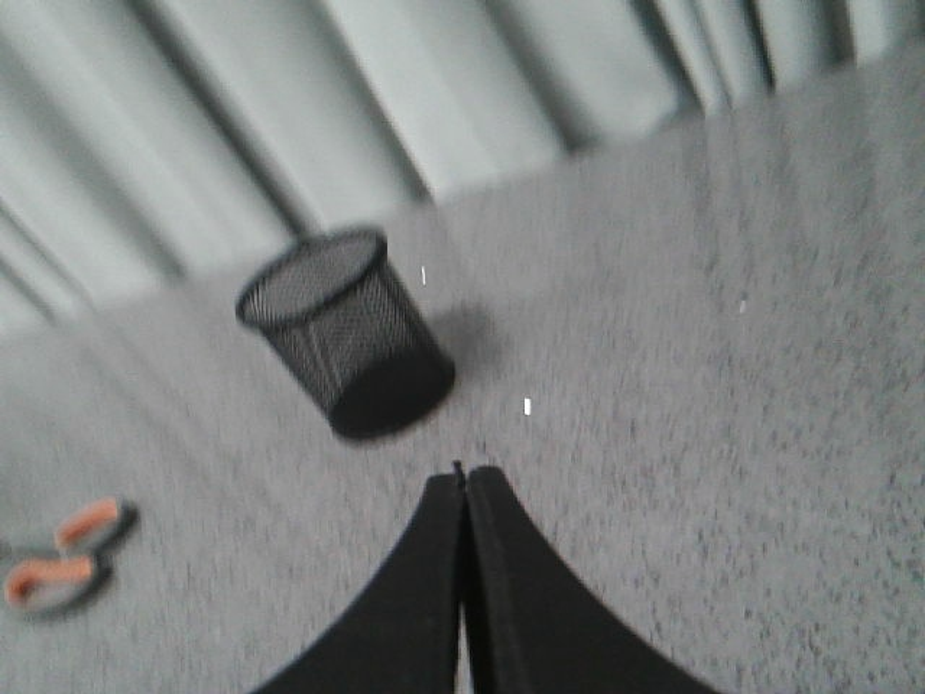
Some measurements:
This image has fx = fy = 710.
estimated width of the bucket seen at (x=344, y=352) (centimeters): 7.3
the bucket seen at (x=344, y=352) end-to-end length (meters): 0.125
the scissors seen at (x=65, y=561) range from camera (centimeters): 42.5
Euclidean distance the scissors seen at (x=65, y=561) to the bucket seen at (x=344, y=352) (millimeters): 224
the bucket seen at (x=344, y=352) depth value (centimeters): 36.5
